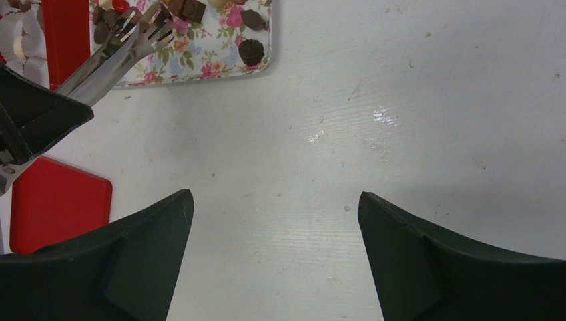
Query: How wide is the chocolate near <250, 49>, so I know how far to open the claw? Tell me briefly.
Result: The width across the chocolate near <250, 49> works out to 0.028m.
Query: How far off is the chocolate near <250, 49> from the flowered tray near <199, 57>? Tell me briefly.
Result: The distance of the flowered tray near <199, 57> from the chocolate near <250, 49> is about 0.081m.
